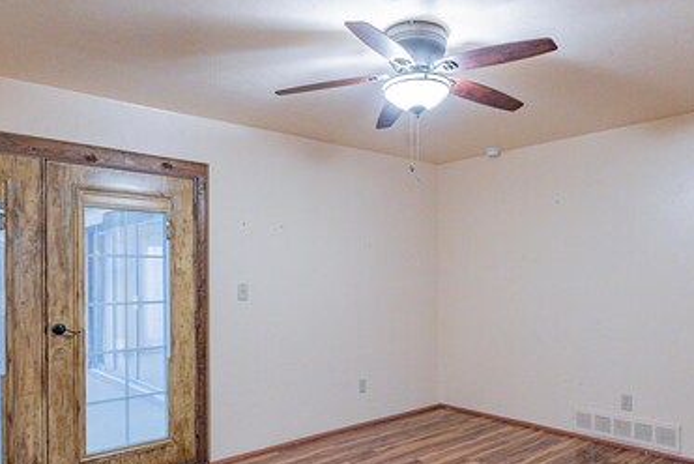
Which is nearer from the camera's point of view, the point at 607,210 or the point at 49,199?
the point at 49,199

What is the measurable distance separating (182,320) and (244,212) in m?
0.91

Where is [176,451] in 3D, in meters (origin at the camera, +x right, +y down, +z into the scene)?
(-1.16, 1.52, 3.77)

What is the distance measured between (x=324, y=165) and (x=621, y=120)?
7.66ft

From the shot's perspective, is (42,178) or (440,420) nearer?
(42,178)

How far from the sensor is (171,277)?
3.85 m

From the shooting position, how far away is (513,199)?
4.91 m

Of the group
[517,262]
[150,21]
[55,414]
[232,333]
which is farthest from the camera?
[517,262]

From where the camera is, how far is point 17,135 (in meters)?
3.33

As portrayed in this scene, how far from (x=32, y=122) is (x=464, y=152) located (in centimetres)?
335

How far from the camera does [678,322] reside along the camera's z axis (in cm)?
377

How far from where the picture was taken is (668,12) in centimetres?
233

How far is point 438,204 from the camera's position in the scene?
18.4 ft

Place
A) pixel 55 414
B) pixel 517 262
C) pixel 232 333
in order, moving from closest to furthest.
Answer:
pixel 55 414 < pixel 232 333 < pixel 517 262

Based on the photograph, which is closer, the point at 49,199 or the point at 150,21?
the point at 150,21

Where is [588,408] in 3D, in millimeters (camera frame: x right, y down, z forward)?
(1959, 1434, 4226)

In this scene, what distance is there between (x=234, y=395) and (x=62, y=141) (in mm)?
2018

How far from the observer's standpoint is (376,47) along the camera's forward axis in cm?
223

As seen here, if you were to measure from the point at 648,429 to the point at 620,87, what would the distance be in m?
2.49

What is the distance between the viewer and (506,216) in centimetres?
496

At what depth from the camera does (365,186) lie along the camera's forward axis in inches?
197

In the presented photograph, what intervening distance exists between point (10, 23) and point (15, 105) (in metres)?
0.84

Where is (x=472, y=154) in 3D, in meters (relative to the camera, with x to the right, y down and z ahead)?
(1.18, -0.71, 5.14)
